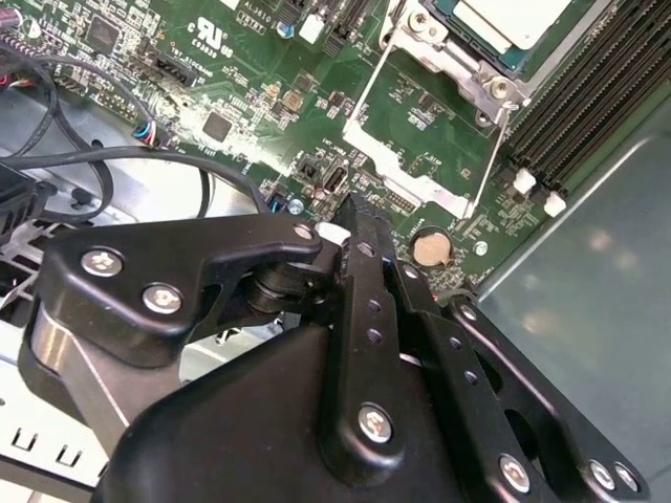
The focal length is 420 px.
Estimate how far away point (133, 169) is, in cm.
21.6
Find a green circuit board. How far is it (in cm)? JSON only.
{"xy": [263, 63], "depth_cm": 18.1}
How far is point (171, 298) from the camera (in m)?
0.070
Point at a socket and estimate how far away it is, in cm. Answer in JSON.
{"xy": [435, 29], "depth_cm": 17.1}
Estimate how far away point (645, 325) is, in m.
0.237
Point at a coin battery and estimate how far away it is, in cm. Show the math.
Pixel: (429, 248)
Edge pixels: (412, 249), (451, 249)
Apparent span = 451 − 412 = 39 px
True span ≈ 2.1 cm
Distance = focal length × true span / apparent span = 420 × 2.1 / 39 = 22.6 cm
